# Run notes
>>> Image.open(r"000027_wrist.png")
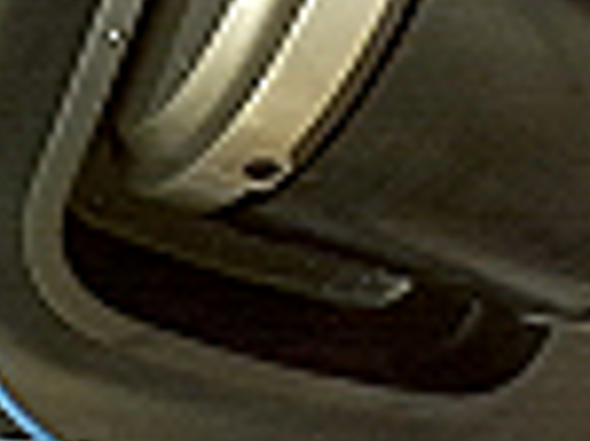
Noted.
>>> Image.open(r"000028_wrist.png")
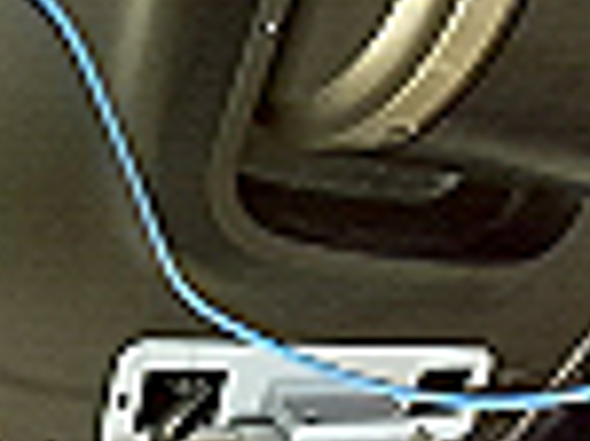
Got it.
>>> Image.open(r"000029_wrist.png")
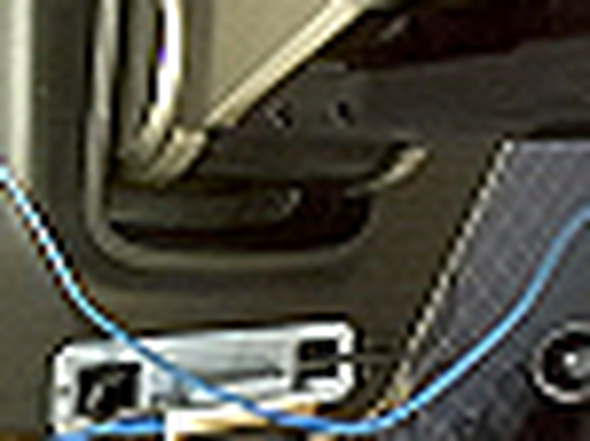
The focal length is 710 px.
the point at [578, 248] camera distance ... 1314 millimetres
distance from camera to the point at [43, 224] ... 374 millimetres
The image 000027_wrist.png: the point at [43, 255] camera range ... 185 millimetres
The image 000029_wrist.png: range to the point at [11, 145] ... 364 millimetres
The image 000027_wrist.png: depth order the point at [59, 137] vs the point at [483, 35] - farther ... the point at [59, 137]
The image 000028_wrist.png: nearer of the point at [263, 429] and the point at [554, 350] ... the point at [263, 429]
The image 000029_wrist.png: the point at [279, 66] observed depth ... 276 millimetres
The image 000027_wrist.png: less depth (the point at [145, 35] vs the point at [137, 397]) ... the point at [145, 35]
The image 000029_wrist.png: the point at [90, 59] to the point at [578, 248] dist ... 1134 millimetres
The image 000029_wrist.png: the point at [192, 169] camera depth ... 362 millimetres
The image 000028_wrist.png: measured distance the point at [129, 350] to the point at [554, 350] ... 276 millimetres
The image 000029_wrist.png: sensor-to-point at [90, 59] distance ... 356 millimetres
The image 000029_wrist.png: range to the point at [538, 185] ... 1240 millimetres
